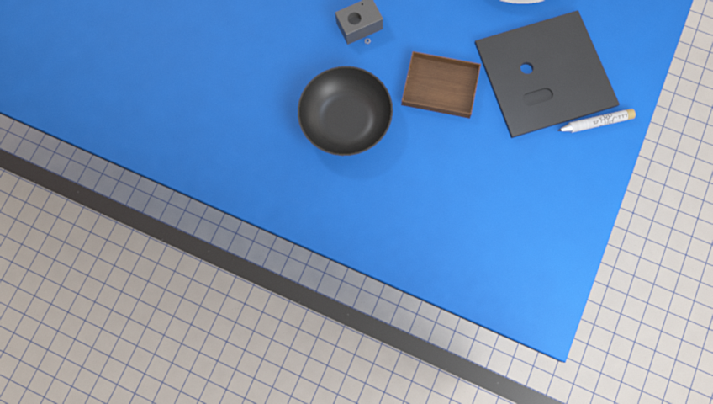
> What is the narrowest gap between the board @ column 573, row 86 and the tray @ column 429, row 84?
around 0.008 m
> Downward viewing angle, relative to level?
around 77 deg
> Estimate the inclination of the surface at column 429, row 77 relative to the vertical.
around 90 deg
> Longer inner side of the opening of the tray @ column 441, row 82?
around 0.117 m
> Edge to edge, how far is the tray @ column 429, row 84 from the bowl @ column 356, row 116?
around 0.026 m
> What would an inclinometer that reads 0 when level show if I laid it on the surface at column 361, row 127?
around 1 deg
